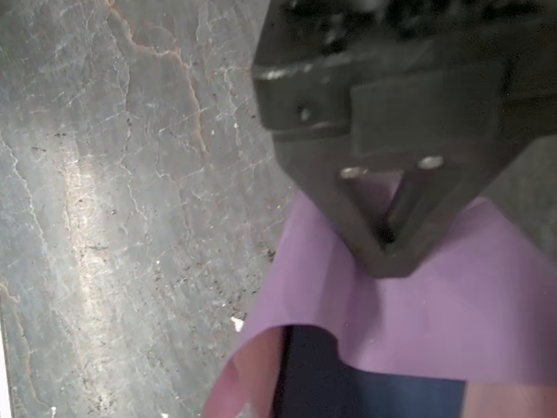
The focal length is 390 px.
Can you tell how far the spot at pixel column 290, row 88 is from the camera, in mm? 81 millimeters
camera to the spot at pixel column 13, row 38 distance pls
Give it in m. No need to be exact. 0.29 meters
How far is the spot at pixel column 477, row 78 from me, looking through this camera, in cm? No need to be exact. 8 centimeters
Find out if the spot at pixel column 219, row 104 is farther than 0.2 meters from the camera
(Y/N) Y
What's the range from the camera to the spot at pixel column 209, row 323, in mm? 305 millimeters
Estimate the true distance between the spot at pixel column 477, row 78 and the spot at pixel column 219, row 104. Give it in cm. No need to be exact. 25 centimeters
